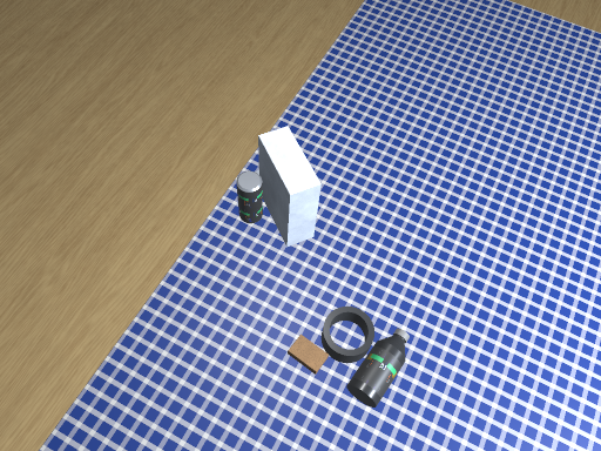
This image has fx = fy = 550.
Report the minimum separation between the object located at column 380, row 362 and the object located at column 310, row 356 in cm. 6 cm
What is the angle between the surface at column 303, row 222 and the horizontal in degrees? 90°
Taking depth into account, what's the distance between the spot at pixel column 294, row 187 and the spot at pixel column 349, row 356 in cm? 34 cm
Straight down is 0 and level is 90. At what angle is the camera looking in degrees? 30°
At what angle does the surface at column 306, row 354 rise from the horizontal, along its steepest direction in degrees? 1°
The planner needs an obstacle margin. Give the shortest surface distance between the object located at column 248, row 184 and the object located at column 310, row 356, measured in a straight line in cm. 28 cm
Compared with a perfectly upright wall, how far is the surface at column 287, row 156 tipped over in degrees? 90°
